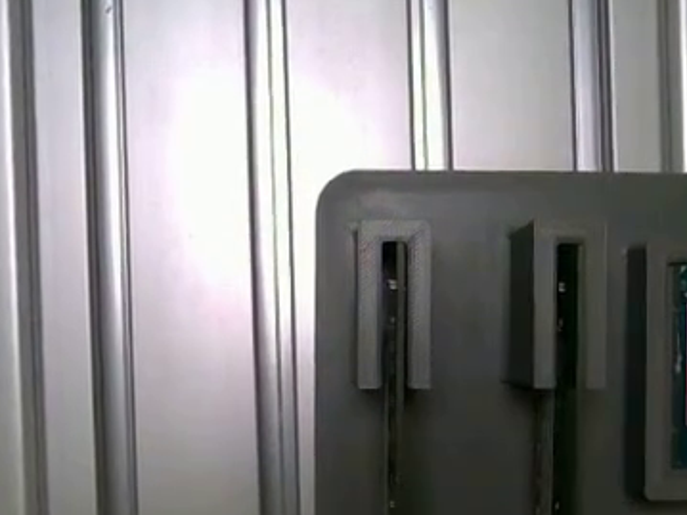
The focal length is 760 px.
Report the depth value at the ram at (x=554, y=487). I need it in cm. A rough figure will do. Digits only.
16
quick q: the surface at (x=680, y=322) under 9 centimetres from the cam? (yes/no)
No
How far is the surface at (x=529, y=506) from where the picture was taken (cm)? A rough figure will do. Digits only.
17
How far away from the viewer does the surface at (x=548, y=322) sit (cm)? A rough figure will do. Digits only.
16
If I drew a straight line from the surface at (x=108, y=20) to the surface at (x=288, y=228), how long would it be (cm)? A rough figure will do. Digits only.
7
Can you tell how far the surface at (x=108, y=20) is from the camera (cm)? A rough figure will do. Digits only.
19
